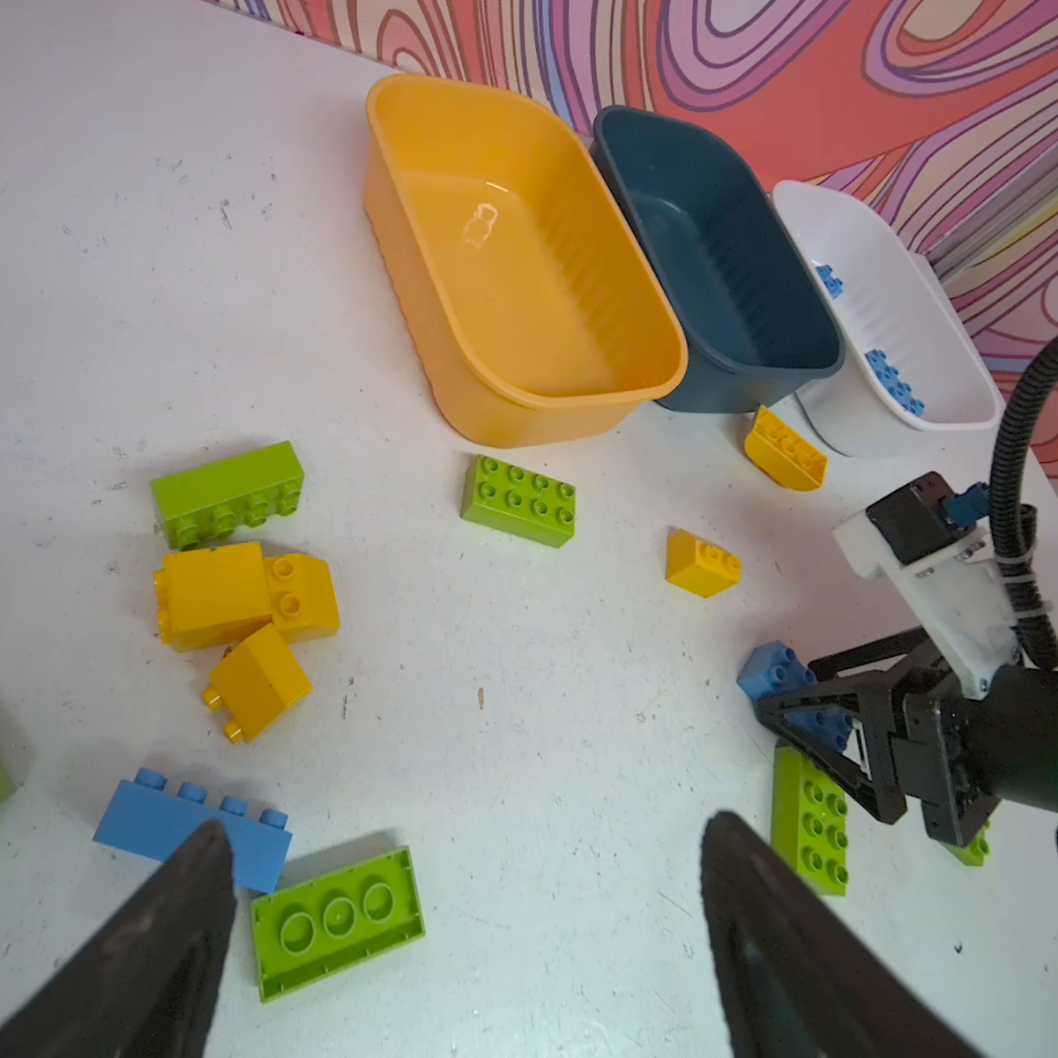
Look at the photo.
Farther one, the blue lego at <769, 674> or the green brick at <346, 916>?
the blue lego
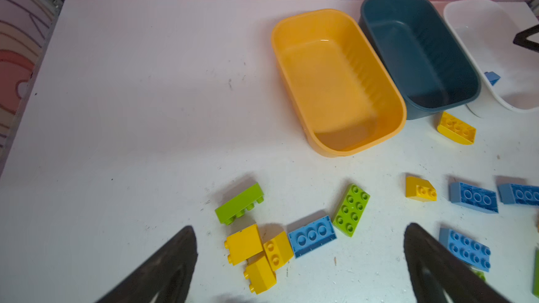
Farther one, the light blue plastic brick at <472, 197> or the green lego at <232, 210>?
the light blue plastic brick
